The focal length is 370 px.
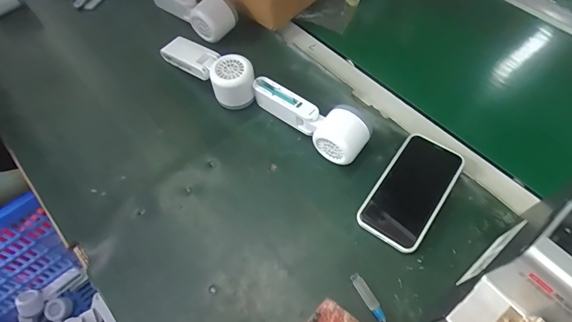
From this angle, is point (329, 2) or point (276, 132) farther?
point (329, 2)

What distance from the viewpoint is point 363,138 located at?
0.452 meters

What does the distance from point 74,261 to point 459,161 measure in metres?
1.067

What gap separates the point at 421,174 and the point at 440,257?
0.321 feet

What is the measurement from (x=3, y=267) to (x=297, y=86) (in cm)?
89.0

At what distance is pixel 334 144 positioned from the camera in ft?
1.468

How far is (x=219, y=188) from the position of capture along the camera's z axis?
46.1 centimetres

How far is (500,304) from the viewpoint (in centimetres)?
31.3

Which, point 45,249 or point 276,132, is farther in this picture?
point 45,249

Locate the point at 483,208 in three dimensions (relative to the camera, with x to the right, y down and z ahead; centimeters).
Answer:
(23.3, 5.6, 43.9)

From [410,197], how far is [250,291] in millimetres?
213

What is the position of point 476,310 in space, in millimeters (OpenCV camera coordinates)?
(160, 125, 313)

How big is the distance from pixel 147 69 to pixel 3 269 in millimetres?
713

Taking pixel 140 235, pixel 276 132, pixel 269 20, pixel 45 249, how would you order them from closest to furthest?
pixel 140 235 < pixel 276 132 < pixel 269 20 < pixel 45 249

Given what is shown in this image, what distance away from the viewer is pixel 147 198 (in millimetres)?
452

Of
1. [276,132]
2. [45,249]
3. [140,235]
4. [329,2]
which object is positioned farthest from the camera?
[45,249]

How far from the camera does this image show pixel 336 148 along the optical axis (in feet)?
1.470

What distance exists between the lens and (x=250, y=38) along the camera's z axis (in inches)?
22.92

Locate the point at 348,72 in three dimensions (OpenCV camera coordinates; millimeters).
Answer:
(93, -130, 550)

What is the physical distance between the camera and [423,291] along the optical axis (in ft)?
1.310

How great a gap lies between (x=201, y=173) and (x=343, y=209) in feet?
0.599

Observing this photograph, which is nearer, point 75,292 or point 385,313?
point 385,313

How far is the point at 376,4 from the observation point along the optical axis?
722 mm
